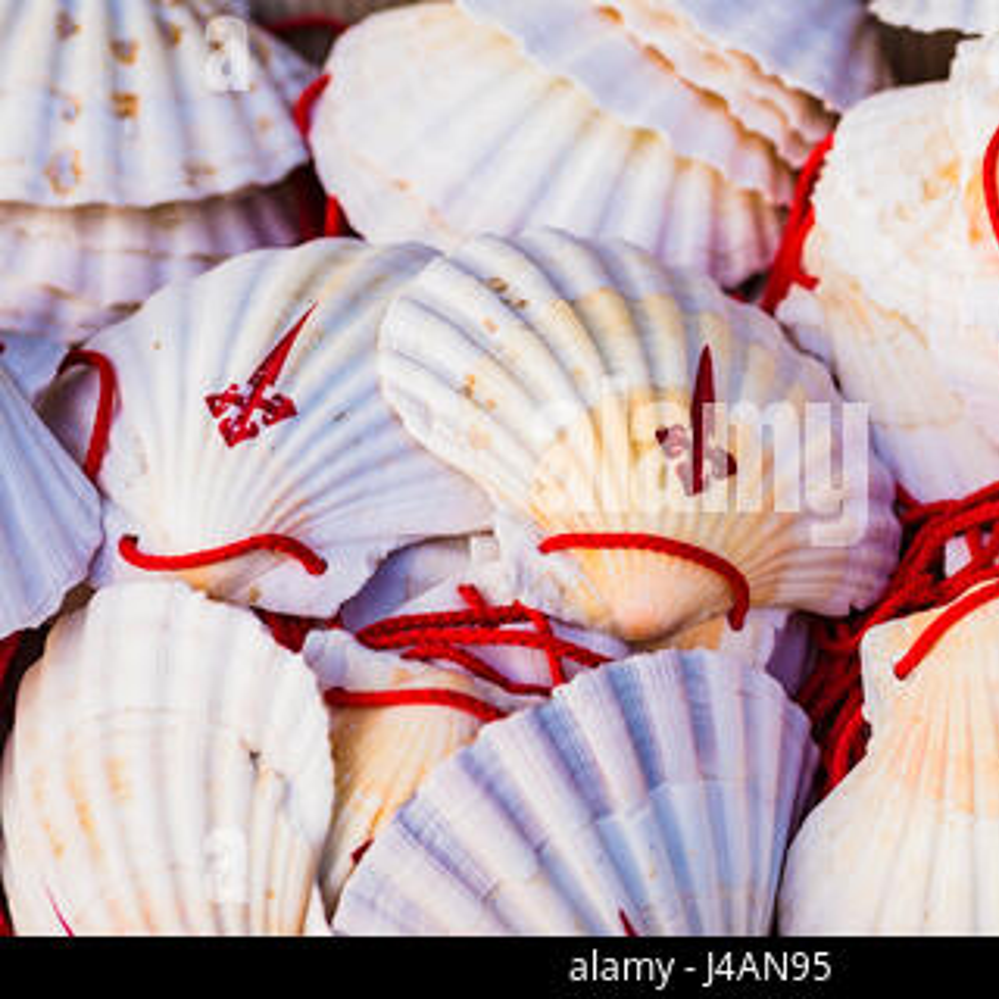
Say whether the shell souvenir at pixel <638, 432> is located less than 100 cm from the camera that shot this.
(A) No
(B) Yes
(B)
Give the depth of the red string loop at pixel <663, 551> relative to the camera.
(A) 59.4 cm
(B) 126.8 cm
(A)
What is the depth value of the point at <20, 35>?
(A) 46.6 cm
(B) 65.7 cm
(B)
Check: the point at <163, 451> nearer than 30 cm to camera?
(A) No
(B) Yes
(A)
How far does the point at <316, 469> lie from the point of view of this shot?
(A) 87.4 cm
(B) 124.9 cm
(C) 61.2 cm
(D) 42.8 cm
(C)
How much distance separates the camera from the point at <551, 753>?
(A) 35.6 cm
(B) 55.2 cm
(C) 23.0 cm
(B)
